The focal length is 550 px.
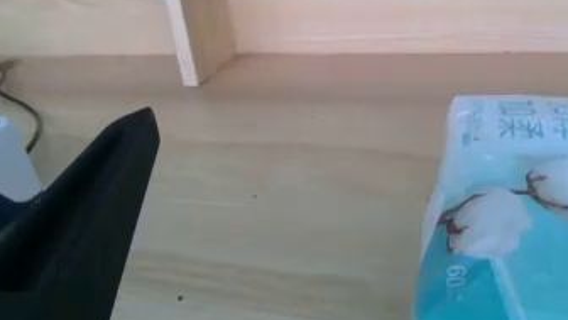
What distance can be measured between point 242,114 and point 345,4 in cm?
18.4

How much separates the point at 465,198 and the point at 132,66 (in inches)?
21.85

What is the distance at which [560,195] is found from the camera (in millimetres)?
240

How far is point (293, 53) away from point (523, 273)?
1.646ft

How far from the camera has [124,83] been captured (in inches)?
26.07

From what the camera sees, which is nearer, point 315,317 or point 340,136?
point 315,317

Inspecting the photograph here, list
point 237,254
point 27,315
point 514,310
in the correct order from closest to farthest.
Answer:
point 27,315
point 514,310
point 237,254

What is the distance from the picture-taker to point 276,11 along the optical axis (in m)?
0.649

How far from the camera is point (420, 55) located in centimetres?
60.4

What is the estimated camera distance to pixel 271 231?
0.365 m

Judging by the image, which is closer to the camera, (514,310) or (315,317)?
(514,310)

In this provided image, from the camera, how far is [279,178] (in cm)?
42.2

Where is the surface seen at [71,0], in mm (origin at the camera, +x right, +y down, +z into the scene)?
(-278, -211, 757)

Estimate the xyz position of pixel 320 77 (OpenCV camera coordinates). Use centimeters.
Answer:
(4.0, -8.9, 59.3)

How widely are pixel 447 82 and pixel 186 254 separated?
31.1 cm

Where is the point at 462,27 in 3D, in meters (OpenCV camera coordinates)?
(0.192, -0.141, 0.576)

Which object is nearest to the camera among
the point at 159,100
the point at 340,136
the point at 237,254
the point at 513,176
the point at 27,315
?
the point at 27,315

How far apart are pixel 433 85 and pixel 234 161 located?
212 mm

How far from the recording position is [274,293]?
0.314 metres

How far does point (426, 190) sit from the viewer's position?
37.8 cm

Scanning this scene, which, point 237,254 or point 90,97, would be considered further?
point 90,97

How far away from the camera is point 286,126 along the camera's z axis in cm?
50.0

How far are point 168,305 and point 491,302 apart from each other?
0.187 m
